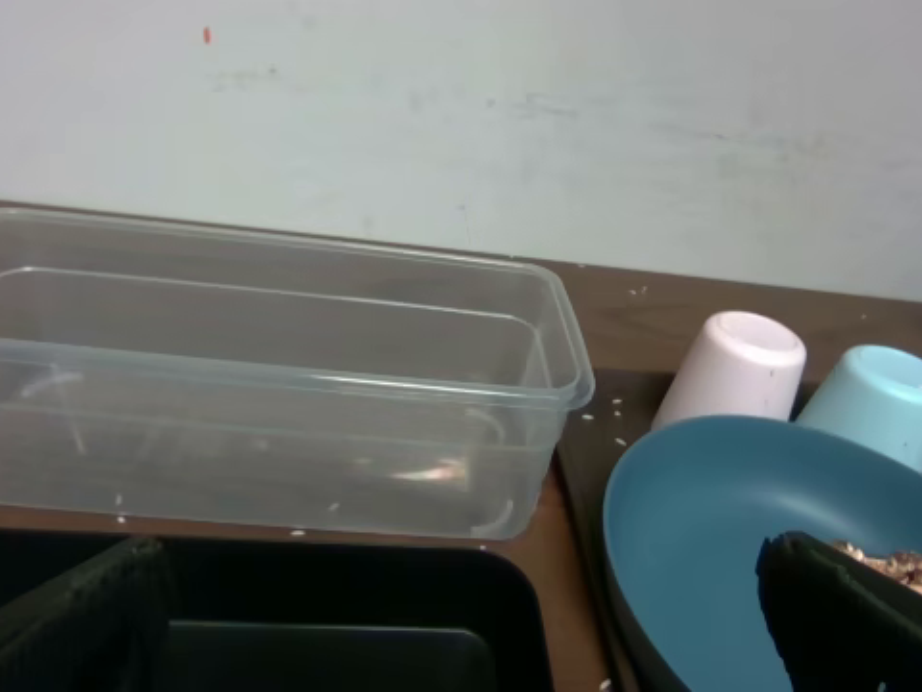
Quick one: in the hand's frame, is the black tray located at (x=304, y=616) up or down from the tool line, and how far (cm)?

14.0 centimeters down

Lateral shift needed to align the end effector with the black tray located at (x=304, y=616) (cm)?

6.7 centimeters left

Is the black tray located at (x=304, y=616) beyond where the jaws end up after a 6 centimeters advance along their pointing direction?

Yes

